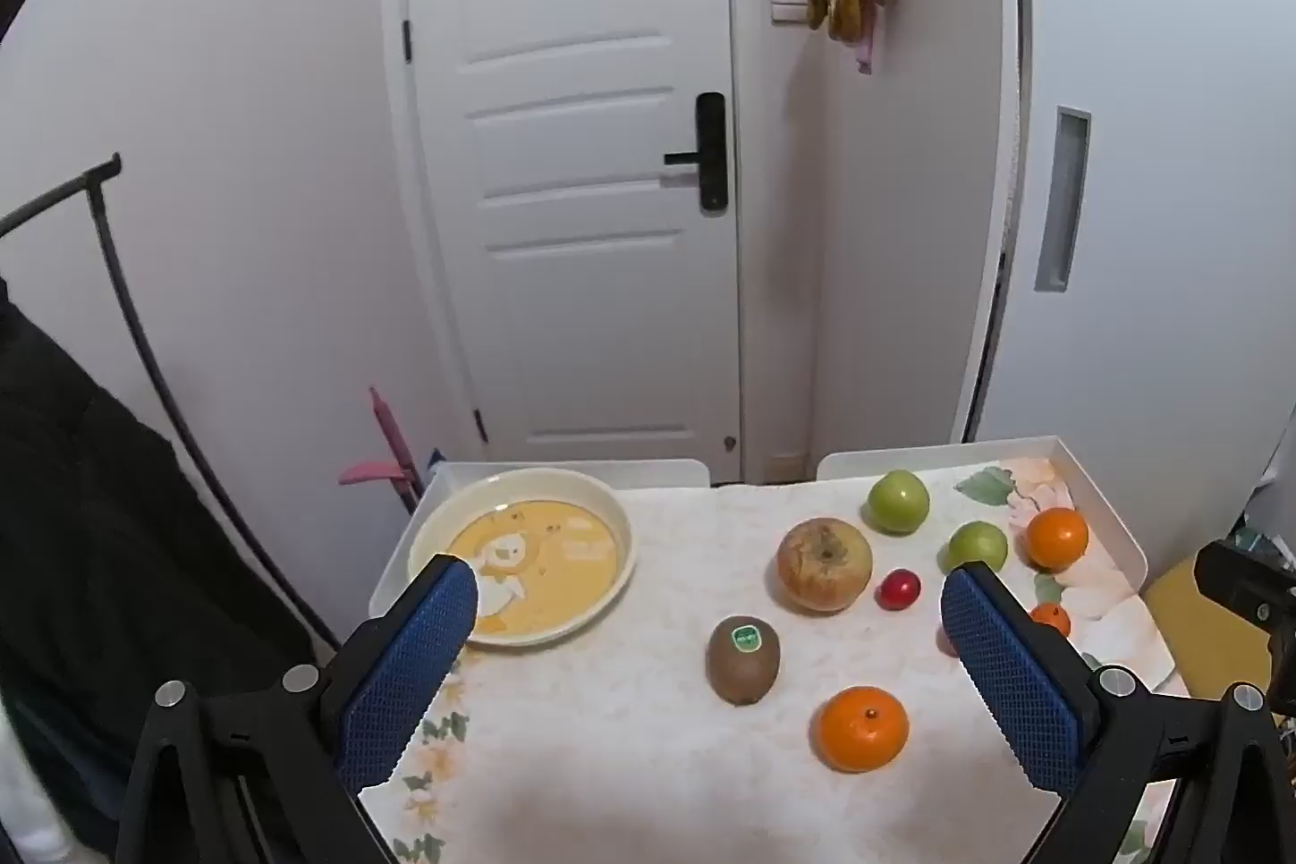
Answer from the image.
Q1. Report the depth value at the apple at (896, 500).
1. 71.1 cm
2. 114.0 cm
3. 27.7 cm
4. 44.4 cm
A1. 4. 44.4 cm

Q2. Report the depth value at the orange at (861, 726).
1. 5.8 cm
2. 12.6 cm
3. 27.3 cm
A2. 3. 27.3 cm

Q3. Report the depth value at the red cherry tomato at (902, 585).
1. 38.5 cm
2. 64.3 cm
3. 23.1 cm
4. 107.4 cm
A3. 1. 38.5 cm

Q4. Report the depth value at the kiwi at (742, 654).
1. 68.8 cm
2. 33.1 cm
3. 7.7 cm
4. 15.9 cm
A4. 2. 33.1 cm

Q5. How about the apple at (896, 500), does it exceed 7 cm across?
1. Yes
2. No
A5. 2. No

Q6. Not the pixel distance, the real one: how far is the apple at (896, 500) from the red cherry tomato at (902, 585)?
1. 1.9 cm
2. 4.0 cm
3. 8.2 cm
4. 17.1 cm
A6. 3. 8.2 cm

